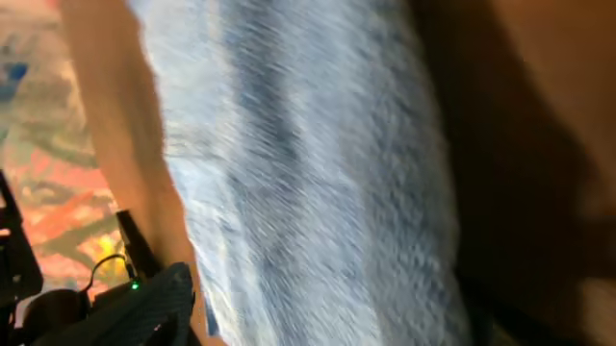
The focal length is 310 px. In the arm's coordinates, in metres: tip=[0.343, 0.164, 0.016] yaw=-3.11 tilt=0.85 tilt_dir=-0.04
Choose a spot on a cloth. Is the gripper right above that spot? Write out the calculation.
Cloth: pixel (306, 149)
Spot straight below the gripper: (369, 246)
Error right in the image: about -0.032 m
Error up in the image: about 0.030 m
Image right, in the arm's axes = (cos(yaw), sin(yaw)) = (cos(-3.11), sin(-3.11)) = (-1.000, -0.032)
Image up, in the arm's axes = (-sin(yaw), cos(yaw)) = (0.032, -1.000)
Move = error right * image right + error up * image up = -0.032 * (-1.000, -0.032) + 0.030 * (0.032, -1.000) = (0.033, -0.029) m
Goal = tip + move = (0.343, 0.164) + (0.033, -0.029) = (0.376, 0.135) m
Length of the move = sqrt(0.033^2 + (-0.029)^2) = 0.044 m
Lined up (within 0.02 m)? 0.044 >= 0.02, so no
